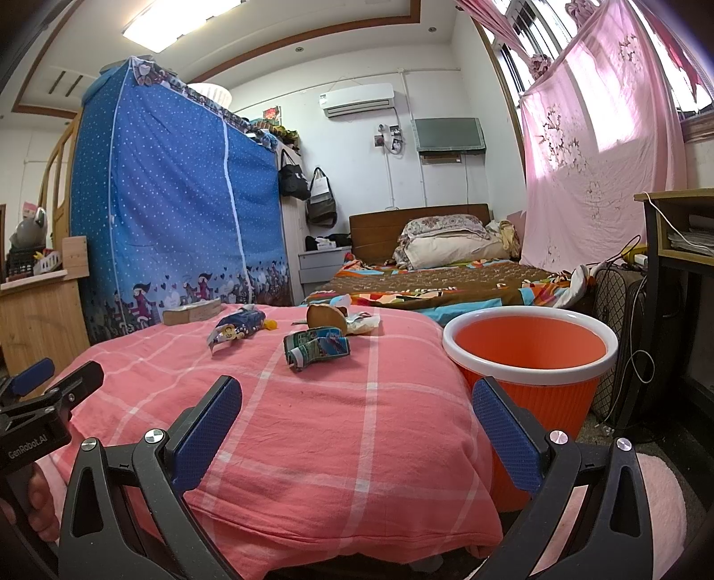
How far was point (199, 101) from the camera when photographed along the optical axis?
1.010 metres

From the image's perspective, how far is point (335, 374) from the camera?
0.261m

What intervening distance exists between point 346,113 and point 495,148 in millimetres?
1589

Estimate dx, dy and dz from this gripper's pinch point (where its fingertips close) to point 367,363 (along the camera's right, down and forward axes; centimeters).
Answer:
(1.2, 3.1, 14.7)

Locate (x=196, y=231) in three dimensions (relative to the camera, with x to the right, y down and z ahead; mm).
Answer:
(-705, -296, 1059)

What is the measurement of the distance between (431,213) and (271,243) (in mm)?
1565

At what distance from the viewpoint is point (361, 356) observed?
0.291 meters

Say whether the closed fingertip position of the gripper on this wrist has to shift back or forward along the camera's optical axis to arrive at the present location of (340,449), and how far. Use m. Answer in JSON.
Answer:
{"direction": "forward", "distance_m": 0.049}

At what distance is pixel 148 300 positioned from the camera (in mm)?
796

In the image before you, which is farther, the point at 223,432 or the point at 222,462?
the point at 222,462

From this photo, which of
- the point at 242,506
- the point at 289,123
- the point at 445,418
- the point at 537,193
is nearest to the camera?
the point at 242,506

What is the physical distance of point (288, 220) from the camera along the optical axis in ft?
7.447

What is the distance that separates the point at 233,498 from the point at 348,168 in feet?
9.620

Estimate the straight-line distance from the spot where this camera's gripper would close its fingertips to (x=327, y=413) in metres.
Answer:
0.105

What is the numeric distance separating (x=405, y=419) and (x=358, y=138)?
116.85 inches

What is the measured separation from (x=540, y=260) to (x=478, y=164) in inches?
59.92

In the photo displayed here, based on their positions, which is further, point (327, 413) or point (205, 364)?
point (205, 364)

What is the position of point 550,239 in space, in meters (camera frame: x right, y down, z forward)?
(1.188, -0.356, 1.333)

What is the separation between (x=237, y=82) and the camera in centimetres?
258.5

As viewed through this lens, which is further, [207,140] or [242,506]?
[207,140]

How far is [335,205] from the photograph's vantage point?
2750 millimetres

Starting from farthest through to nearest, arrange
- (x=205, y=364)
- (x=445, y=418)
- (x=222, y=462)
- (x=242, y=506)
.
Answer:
(x=205, y=364) > (x=445, y=418) > (x=222, y=462) > (x=242, y=506)

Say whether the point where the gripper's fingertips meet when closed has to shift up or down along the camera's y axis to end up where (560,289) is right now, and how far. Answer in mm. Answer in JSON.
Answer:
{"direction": "up", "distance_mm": 64}

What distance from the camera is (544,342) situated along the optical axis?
0.410 meters

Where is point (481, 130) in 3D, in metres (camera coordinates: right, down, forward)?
(1.311, -1.719, 2.222)

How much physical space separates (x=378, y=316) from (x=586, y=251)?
1303 millimetres

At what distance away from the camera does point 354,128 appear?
255.1cm
